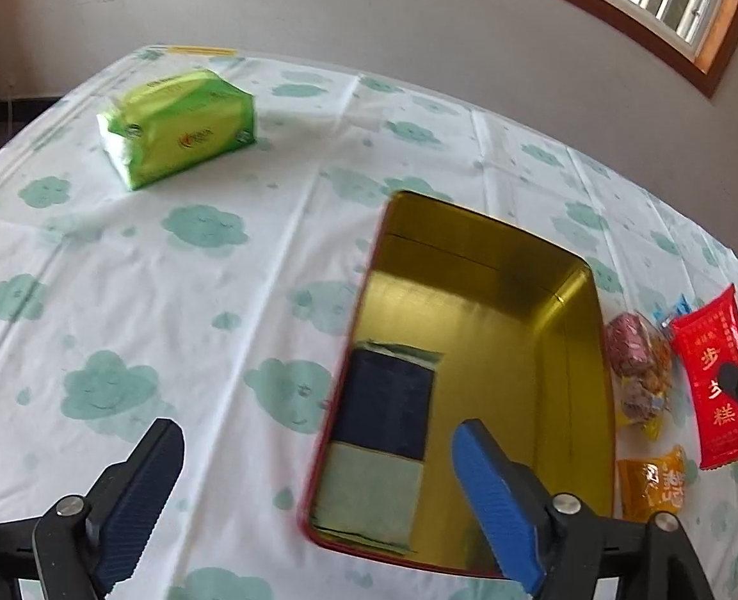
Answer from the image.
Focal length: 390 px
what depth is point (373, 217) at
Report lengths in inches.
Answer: 13.0 in.
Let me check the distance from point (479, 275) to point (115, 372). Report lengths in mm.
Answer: 281 mm.
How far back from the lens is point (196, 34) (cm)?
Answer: 101.2 cm.
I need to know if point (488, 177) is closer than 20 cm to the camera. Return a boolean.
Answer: False
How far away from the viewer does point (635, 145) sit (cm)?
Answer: 106.8 cm.
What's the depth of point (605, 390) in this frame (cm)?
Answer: 22.6 cm.
